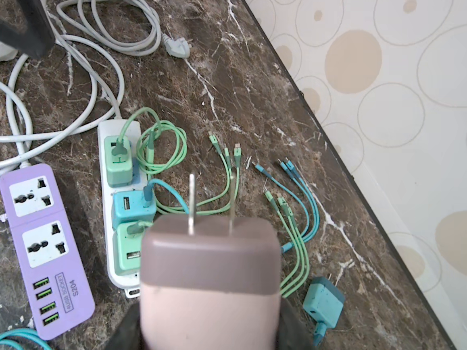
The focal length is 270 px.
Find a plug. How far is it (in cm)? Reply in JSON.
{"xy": [325, 300], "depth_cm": 35.4}
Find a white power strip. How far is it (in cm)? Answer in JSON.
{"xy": [132, 290], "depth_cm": 30.4}
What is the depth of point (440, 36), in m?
0.388
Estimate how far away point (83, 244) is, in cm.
30.5
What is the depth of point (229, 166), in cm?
41.5
